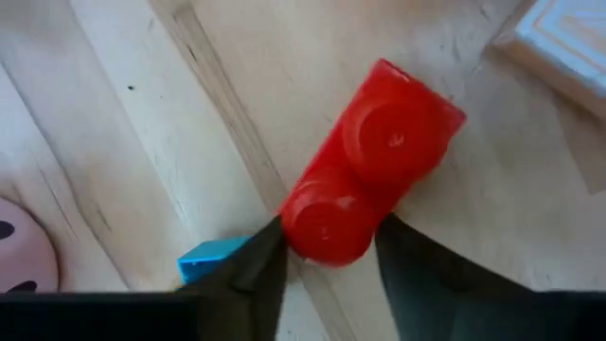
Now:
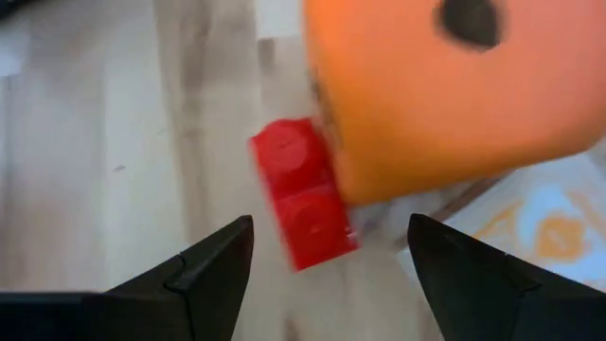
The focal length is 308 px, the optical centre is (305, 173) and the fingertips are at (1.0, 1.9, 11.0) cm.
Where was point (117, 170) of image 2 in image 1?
[129, 89]
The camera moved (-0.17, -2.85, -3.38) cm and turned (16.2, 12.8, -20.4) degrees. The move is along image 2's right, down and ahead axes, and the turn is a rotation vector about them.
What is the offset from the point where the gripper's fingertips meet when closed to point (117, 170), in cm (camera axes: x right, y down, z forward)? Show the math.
In image 1: (129, 89)
Lens distortion: small
Without the rotation = (129, 89) rotated by (-16.2, -12.8, 20.4) degrees = (72, 98)
Shift in y = 98 - 170 = -72 px
Pixels from centre = 98 - 173 = -75 px
Depth = (focal length * move down - pixels from centre * move ahead) / shift = (308 * (-2.85) - (-75) * (-3.38)) / (-72) = (-877.8 - 253.5) / (-72) = -1131.3 / (-72) = 15.7 cm
Right of the camera = (x - centre x) * depth / focal length = (117 - 305) * 15.7 / 308 = -9.6 cm
Down from the camera = (y - centre y) * depth / focal length = (170 - 173) * 15.7 / 308 = -0.2 cm
Offset = (right, down, depth) - fingertips = (-9.6, -0.2, 15.7) - (1.0, 1.9, 11.0) = (-10.6, -2.1, 4.7) cm
Would closing now pinch that exact spot? no
